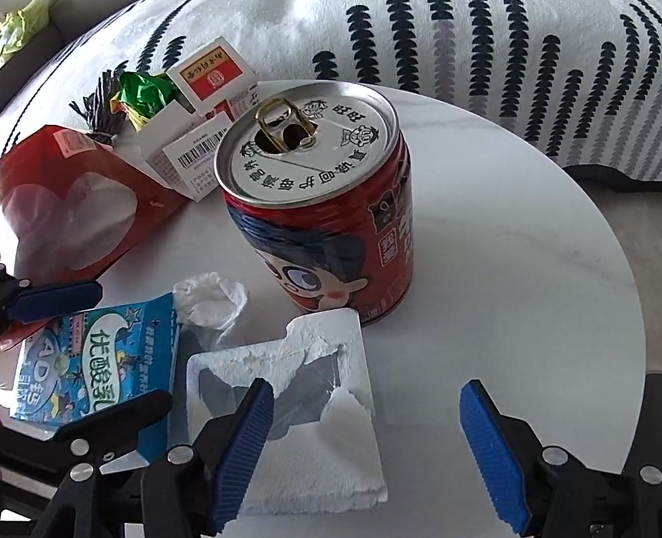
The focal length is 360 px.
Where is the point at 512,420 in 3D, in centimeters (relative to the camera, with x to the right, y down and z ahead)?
(5.0, 4.2, 8.4)

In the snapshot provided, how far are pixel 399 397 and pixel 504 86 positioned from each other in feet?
1.40

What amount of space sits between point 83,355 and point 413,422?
162mm

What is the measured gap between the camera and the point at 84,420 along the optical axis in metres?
0.10

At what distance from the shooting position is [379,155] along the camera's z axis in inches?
3.85

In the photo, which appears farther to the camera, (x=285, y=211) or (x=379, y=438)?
(x=379, y=438)

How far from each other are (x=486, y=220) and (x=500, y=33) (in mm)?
312

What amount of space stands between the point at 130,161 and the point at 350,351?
28.0cm

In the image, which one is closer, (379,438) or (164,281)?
(379,438)

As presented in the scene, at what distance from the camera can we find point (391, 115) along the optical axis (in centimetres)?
10.3

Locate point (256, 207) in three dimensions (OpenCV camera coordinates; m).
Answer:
(-0.021, -0.017, 0.097)

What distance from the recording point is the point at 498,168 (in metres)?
0.20

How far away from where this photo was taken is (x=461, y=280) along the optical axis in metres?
0.17

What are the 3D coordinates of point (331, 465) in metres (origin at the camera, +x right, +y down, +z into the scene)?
(-0.001, 0.068, 0.112)

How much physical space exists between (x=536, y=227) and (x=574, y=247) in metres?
0.02

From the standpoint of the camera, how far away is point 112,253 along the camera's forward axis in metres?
0.20

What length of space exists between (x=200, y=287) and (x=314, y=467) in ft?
0.33

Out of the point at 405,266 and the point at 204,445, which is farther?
the point at 405,266

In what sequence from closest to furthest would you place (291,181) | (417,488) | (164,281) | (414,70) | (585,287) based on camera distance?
(291,181) < (417,488) < (585,287) < (164,281) < (414,70)

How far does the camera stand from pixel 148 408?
122mm

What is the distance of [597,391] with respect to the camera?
0.12 metres

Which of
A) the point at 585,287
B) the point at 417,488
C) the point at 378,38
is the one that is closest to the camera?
the point at 417,488

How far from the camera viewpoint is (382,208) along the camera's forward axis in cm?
10.2
